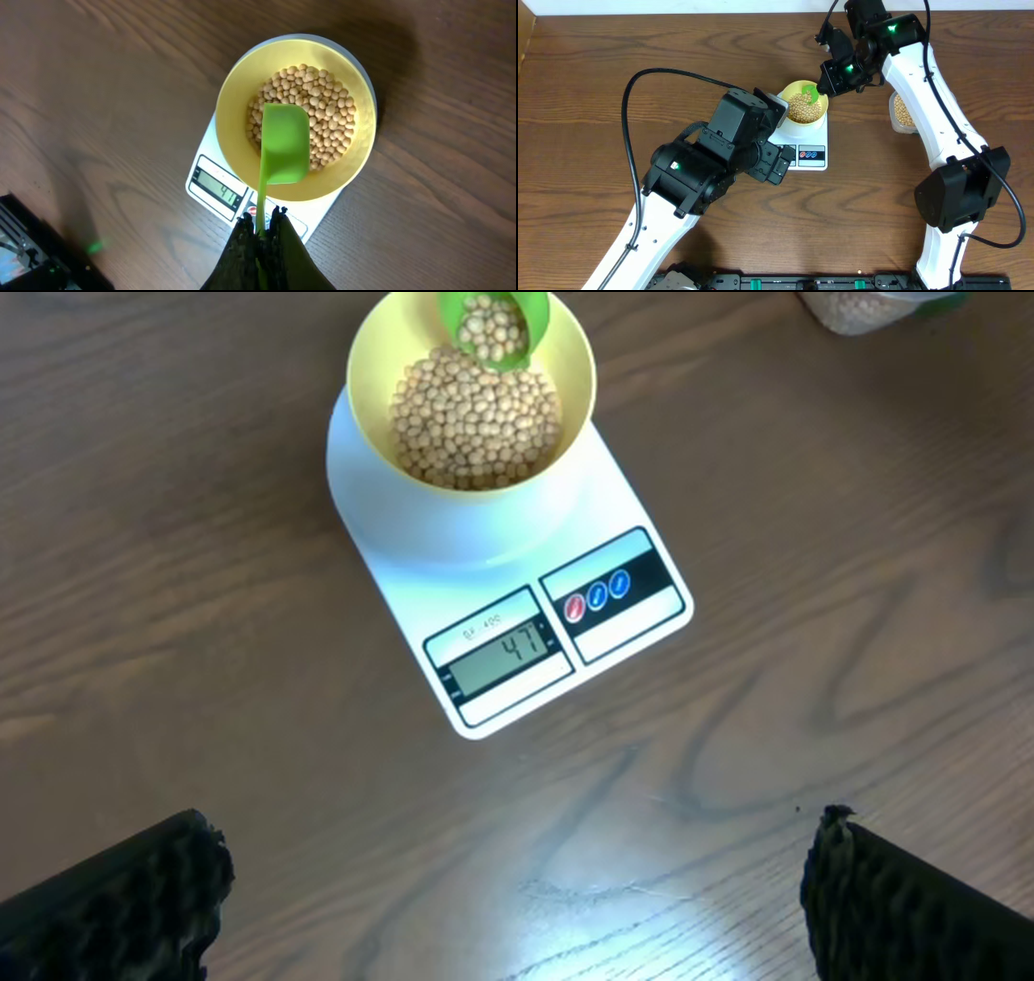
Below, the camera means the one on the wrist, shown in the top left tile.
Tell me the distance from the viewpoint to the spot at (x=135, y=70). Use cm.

That's 34 centimetres.

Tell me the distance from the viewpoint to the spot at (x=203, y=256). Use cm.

That's 34 centimetres.

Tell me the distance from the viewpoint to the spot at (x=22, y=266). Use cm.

That's 46 centimetres.

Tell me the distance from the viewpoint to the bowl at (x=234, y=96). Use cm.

That's 22 centimetres.

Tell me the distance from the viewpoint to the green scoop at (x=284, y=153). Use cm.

That's 12 centimetres.

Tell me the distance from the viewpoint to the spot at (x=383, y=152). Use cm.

That's 24 centimetres.

